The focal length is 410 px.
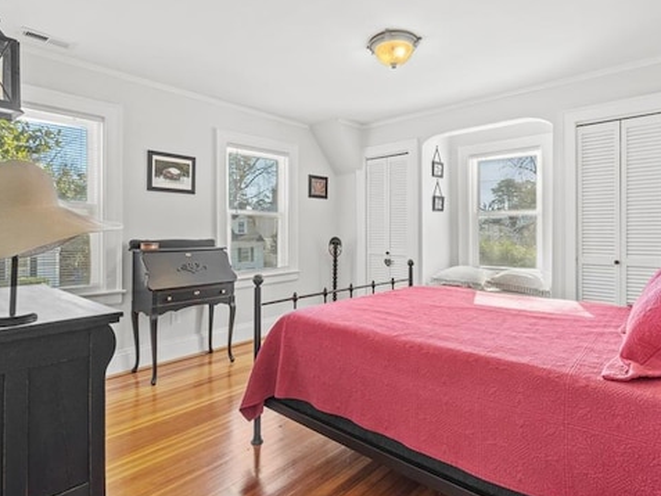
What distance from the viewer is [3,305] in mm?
1545

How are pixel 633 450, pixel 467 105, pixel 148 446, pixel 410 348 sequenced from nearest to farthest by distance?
pixel 633 450
pixel 410 348
pixel 148 446
pixel 467 105

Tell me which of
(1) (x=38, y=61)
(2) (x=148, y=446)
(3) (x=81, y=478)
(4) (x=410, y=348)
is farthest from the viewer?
(1) (x=38, y=61)

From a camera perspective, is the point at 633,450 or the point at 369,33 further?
the point at 369,33

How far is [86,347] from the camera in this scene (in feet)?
4.44

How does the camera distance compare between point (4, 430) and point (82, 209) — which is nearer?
point (4, 430)

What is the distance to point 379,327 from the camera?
1937 mm

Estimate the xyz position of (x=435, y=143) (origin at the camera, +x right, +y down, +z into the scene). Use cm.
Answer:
(120, -119, 455)

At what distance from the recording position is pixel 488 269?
4462 mm

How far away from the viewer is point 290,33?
2.65m

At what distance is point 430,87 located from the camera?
3.62 metres

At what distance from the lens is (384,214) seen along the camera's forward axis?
480 centimetres

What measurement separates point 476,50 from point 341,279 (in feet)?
10.4

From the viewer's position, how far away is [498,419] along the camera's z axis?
1398mm

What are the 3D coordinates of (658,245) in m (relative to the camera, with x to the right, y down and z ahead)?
(2.50, -0.02, 3.00)

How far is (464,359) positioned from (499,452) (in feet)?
1.03

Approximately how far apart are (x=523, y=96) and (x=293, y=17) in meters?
2.36

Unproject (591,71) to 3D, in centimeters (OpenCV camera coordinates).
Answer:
(213, -144, 319)

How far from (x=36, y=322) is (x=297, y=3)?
200 cm

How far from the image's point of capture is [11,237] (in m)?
1.12

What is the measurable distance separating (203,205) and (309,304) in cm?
180

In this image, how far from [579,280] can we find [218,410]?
119 inches

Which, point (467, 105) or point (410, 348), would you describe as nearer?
point (410, 348)
